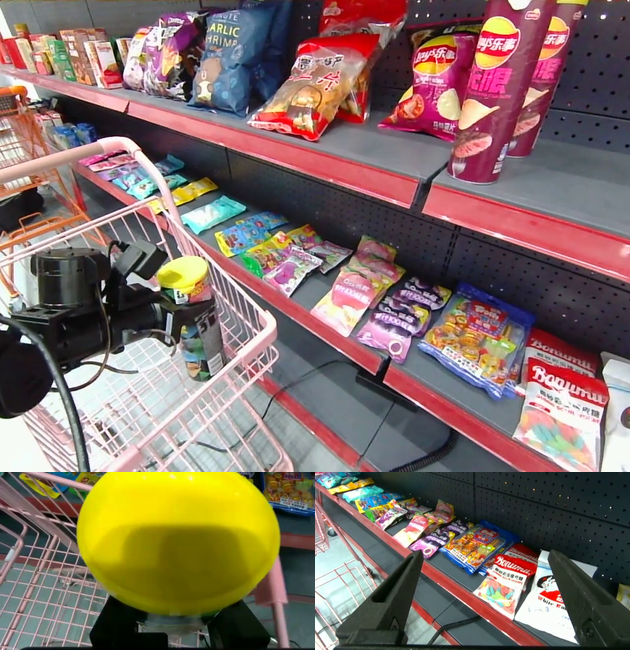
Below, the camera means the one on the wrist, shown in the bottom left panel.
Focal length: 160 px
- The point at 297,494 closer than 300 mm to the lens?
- No.
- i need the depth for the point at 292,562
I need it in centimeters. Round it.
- Close to 88 cm.
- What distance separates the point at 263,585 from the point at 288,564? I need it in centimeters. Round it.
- About 94 cm.
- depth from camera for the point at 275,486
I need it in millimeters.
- The camera is 455 mm from the point at 275,486.
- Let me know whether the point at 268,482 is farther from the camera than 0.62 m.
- No.
